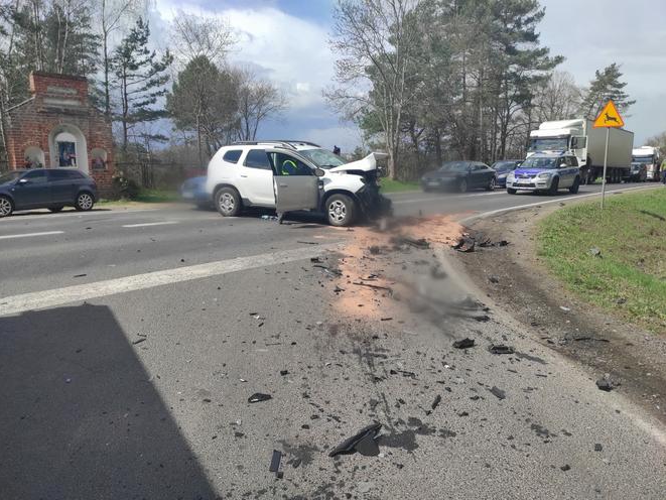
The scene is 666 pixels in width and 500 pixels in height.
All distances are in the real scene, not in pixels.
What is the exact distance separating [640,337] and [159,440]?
4624 mm

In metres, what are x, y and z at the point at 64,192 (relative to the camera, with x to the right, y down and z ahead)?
(-8.83, -1.91, 16.13)

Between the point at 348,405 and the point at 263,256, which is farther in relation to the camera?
the point at 263,256

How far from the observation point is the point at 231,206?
41.6ft

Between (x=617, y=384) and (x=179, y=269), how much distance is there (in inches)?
214

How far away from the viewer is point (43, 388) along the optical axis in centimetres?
350

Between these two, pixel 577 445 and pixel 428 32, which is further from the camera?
pixel 428 32

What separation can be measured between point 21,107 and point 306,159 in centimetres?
1441

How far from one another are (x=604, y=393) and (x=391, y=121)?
3055 cm

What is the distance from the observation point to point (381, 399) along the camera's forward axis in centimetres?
348

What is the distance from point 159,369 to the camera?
151 inches

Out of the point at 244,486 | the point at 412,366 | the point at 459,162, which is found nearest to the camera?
the point at 244,486

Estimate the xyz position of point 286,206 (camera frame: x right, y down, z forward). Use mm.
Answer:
(-1044, -988, 11032)

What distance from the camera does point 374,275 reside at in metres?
6.82

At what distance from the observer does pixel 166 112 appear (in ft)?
134

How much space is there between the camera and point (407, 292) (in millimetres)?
6034

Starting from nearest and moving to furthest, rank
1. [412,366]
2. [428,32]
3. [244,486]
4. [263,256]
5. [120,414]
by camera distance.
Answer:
[244,486] < [120,414] < [412,366] < [263,256] < [428,32]

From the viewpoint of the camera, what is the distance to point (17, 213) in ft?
53.4

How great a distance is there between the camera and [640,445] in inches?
120

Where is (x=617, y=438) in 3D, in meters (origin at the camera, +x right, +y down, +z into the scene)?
(1.81, 1.20, 3.11)

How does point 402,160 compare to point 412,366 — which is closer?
point 412,366

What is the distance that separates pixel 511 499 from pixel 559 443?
707 millimetres

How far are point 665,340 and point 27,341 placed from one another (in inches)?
237
